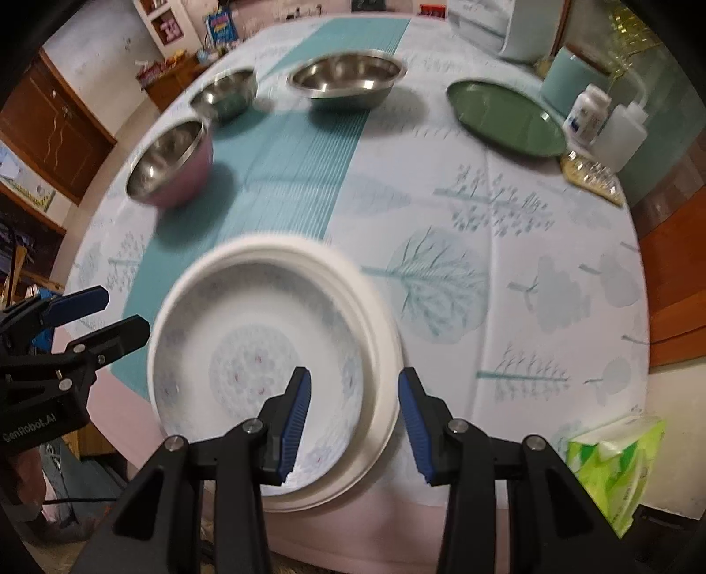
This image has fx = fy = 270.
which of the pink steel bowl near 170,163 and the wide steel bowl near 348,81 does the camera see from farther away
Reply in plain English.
The wide steel bowl lies farther out.
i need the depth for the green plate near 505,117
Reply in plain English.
0.258 metres, roughly.
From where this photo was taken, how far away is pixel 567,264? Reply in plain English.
The depth is 0.202 metres.
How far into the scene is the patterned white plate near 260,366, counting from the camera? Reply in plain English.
0.204 metres or so.
